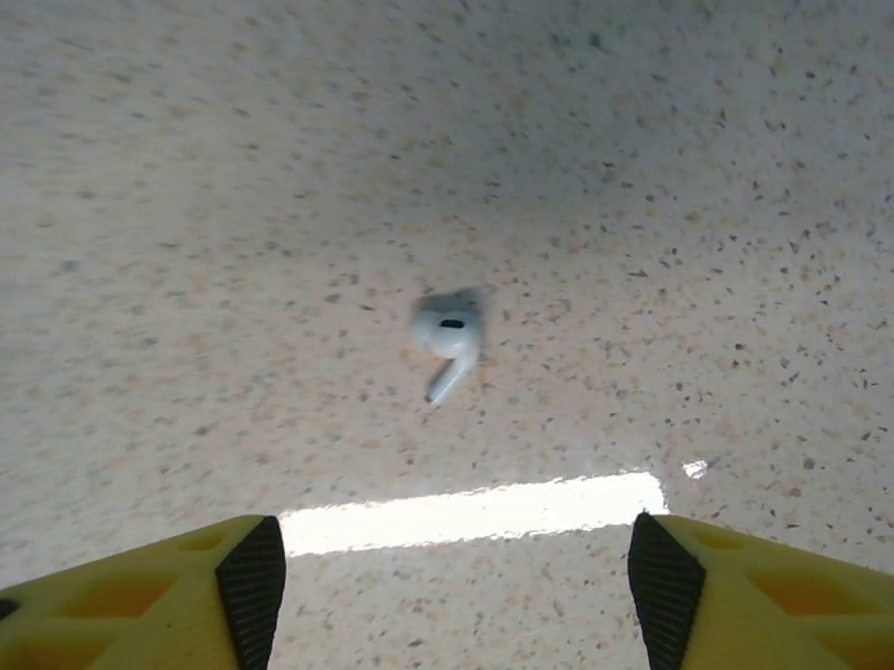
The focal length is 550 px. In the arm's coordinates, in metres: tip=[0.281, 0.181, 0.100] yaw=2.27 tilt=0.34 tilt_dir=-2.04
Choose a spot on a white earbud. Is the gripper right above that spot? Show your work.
White earbud: pixel (449, 334)
Going straight down, the gripper lands at: (492, 406)
Error right in the picture ≈ -0.011 m
Error up in the picture ≈ 0.025 m
Picture right, in the arm's axes = (cos(yaw), sin(yaw)) = (cos(2.27), sin(2.27)) = (-0.644, 0.765)
Picture up, in the arm's axes = (-sin(yaw), cos(yaw)) = (-0.765, -0.644)
Move = error right × picture right + error up × picture up = -0.011 × (-0.644, 0.765) + 0.025 × (-0.765, -0.644) = (-0.012, -0.025) m
Goal = tip + move = (0.281, 0.181) + (-0.012, -0.025) = (0.269, 0.156) m
Length of the move = √((-0.012)² + (-0.025)²) = 0.028 m
Lined up (within 0.02 m)? 0.028 ≥ 0.02, so no
